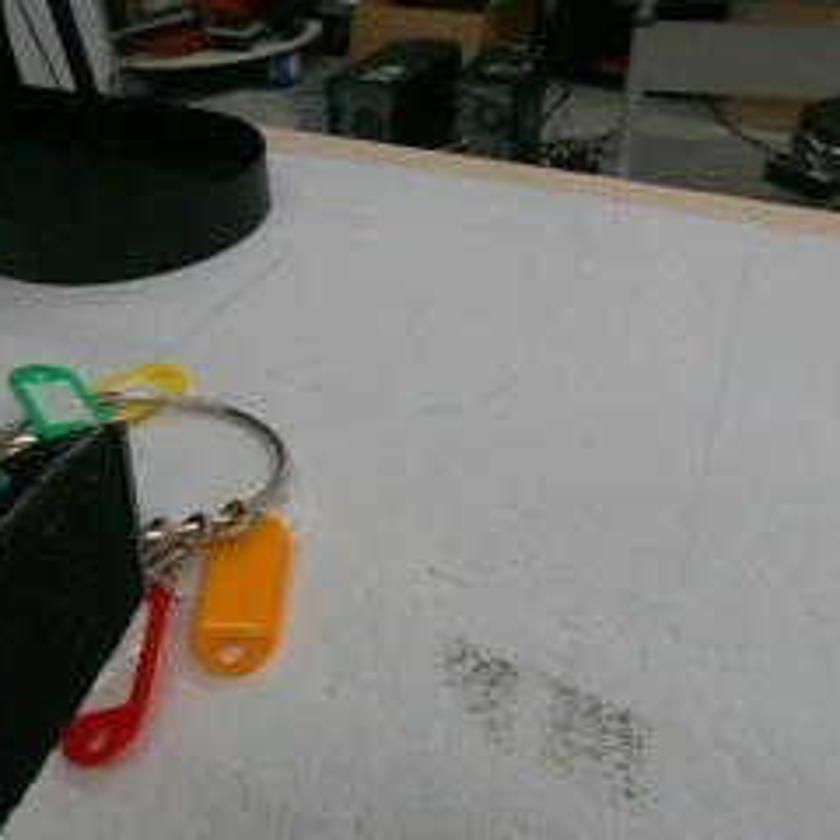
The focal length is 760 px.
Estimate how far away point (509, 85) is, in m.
1.666
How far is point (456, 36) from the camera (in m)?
2.559
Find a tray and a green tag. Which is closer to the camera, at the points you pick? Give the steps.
Tray: at (36, 183), depth ~ 42.8 cm
Green tag: at (61, 411), depth ~ 24.0 cm
Comparison: 24.0 < 42.8
Answer: green tag
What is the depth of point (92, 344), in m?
0.303
